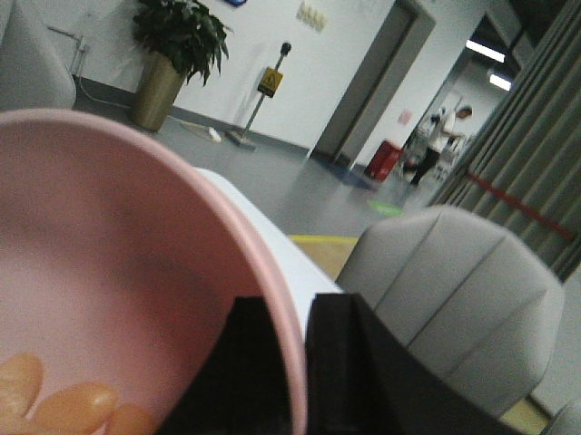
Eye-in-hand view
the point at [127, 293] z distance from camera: 15.8cm
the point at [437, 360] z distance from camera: 103.8cm
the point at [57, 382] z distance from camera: 15.4cm
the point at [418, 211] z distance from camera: 112.5cm
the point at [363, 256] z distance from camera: 108.5cm
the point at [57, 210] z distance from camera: 14.1cm
